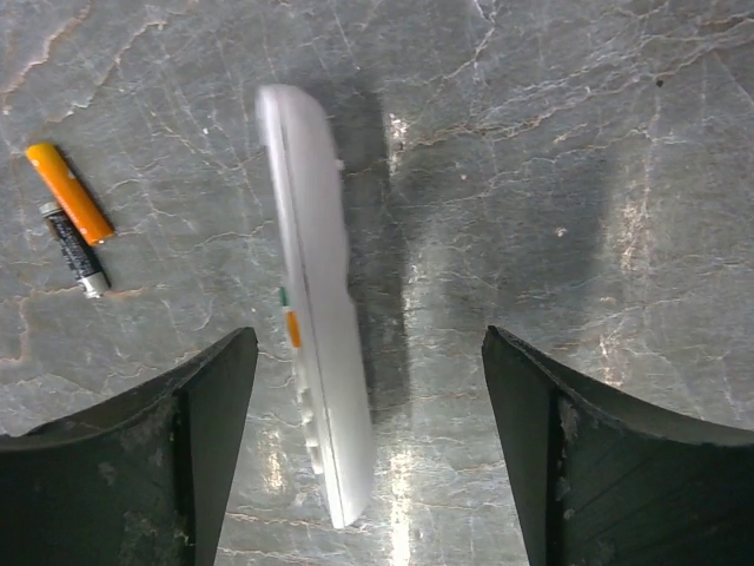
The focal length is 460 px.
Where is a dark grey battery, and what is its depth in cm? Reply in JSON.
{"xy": [79, 256], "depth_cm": 19.2}
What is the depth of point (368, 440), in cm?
16.6
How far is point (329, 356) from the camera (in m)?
0.143
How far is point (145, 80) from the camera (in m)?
0.163
